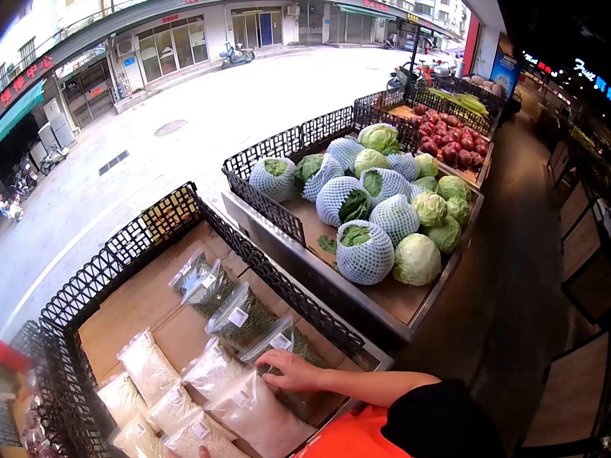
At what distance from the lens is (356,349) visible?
53.1cm

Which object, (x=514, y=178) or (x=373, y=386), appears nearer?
(x=373, y=386)

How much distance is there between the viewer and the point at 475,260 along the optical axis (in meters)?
1.346

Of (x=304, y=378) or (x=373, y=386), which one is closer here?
(x=373, y=386)

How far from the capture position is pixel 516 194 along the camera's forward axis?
1651 millimetres

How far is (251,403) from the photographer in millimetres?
381

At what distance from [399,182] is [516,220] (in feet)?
5.336

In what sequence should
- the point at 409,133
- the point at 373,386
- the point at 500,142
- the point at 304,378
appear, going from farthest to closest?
1. the point at 500,142
2. the point at 409,133
3. the point at 304,378
4. the point at 373,386

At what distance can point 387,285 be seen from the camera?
64.5 cm

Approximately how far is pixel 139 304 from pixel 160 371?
0.229 meters

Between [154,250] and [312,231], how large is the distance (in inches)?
20.46

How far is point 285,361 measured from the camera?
1.277 feet

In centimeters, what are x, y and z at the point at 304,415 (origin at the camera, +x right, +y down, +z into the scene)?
(-0.4, 39.2, 40.6)

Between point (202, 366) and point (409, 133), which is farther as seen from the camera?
point (409, 133)

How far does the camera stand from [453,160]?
1020 millimetres

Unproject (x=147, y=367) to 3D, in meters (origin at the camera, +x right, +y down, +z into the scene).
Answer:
(-0.381, 0.321, 0.423)

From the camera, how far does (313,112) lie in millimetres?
3349

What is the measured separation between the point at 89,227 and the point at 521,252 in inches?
160.50

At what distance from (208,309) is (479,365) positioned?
1407 millimetres

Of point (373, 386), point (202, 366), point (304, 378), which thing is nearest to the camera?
point (373, 386)

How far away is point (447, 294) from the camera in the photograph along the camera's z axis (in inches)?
48.50

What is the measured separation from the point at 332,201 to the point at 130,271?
669 mm

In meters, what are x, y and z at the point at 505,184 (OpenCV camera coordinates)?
(1.922, -0.480, 1.759)
